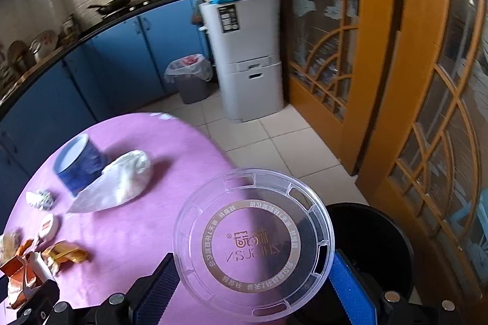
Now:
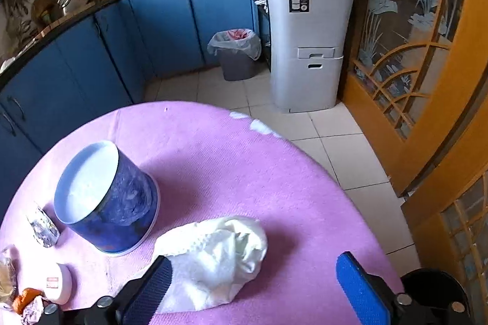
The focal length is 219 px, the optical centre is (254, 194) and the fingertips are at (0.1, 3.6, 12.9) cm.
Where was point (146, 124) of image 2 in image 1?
[105, 130]
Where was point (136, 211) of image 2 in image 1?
[96, 165]
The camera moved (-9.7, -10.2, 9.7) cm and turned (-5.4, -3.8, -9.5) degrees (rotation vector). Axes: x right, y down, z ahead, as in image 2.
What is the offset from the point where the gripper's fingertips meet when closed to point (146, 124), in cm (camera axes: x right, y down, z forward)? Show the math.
In image 1: (105, 130)
Lens distortion: too large to triangulate
Depth ≈ 21.2 cm
Right of the camera ≈ -12.1 cm
Down from the camera ≈ -7.7 cm
Offset = (right, down, depth) − fingertips = (-12.1, -7.7, 21.2) − (0.1, 3.6, 12.9) = (-12.2, -11.3, 8.3) cm
Between the fingers? no
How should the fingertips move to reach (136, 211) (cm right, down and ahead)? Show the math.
In image 1: (96, 165)
Lens distortion: too large to triangulate
Depth ≈ 13.8 cm
Right of the camera ≈ -8.4 cm
Down from the camera ≈ 1.2 cm
Offset = (right, down, depth) − fingertips = (-8.4, 1.2, 13.8) − (0.1, 3.6, 12.9) = (-8.5, -2.4, 0.9) cm
Between the fingers? no
